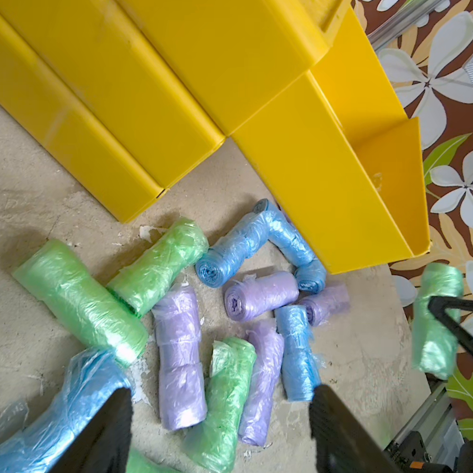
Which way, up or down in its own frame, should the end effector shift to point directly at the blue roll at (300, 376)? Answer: down
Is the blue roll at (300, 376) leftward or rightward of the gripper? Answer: right
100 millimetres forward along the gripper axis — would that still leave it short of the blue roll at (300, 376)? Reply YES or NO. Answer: YES
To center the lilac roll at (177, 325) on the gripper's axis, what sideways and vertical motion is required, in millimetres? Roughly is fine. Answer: left: 42; down: 107
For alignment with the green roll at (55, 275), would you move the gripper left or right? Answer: left
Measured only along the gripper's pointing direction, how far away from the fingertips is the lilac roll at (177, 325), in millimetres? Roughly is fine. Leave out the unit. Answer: 145
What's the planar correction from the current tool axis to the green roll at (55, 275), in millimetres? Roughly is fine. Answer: left: 119; down: 41
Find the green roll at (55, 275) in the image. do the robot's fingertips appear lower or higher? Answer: lower
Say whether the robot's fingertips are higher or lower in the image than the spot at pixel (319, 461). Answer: higher
